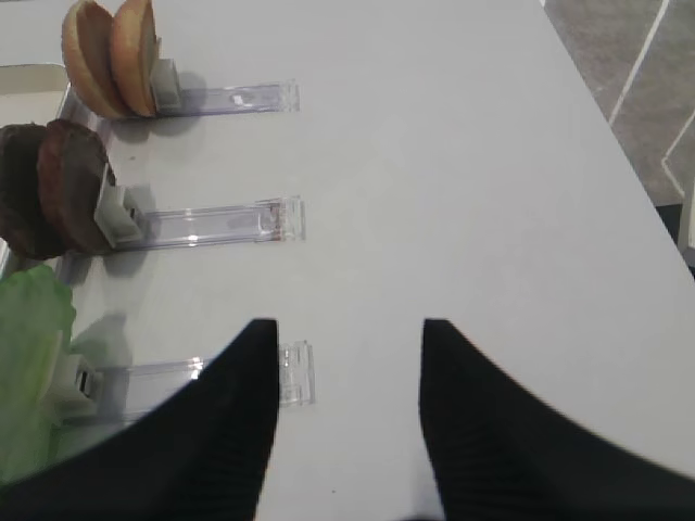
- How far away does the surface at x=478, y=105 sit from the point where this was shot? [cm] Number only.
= 48.5
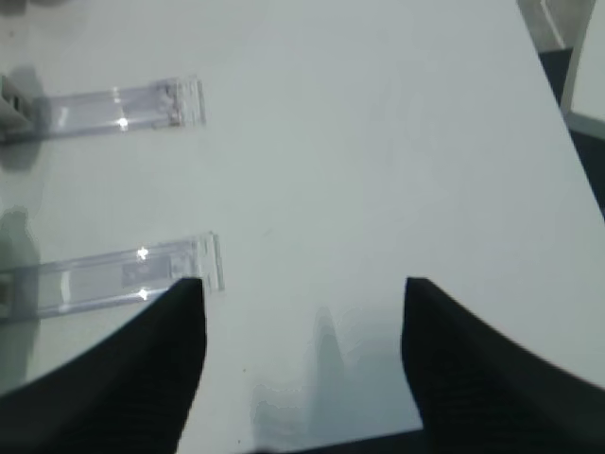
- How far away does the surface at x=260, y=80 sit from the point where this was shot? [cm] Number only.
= 35.8
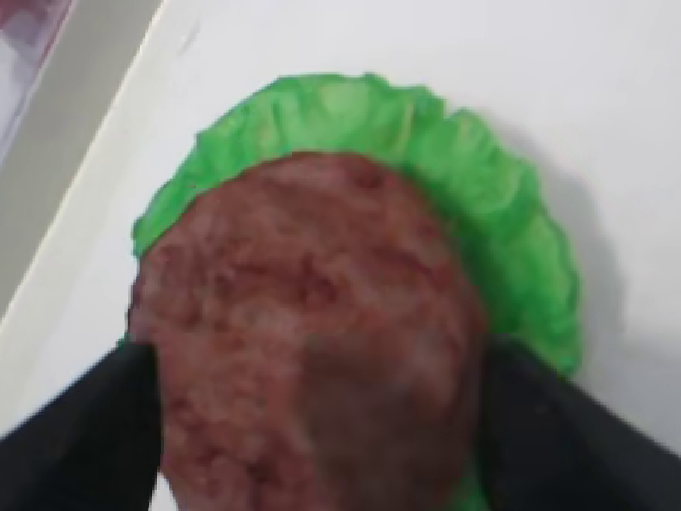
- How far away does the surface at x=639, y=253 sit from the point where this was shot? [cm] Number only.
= 16.6
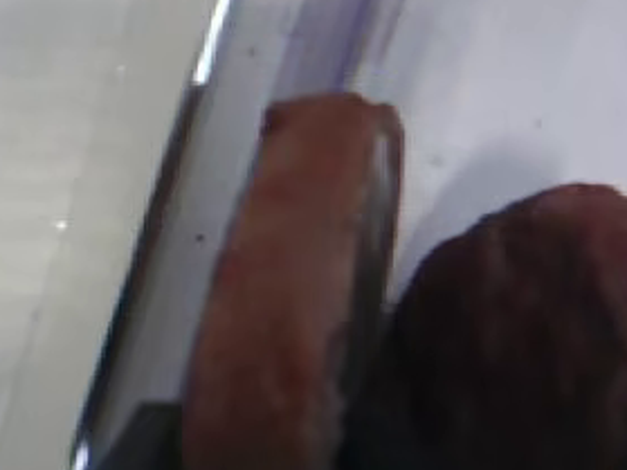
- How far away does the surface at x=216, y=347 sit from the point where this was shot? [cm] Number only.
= 10.0
